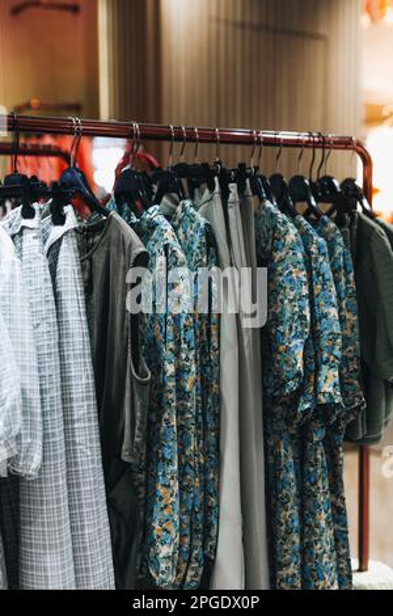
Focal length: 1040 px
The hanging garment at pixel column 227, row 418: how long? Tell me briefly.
3.2 ft or so.

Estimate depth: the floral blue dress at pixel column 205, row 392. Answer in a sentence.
It's 8.2 ft away.

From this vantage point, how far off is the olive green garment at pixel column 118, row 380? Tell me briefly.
About 7.7 ft.

